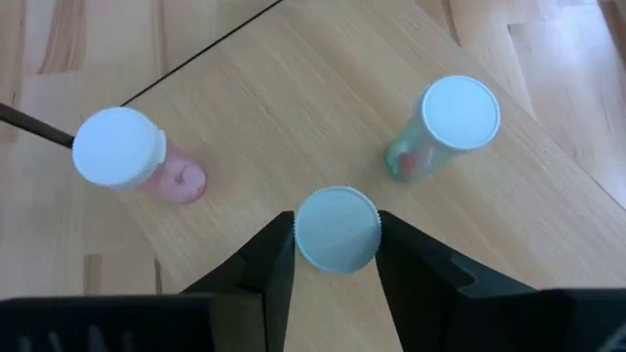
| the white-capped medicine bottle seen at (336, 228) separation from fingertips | 2cm |
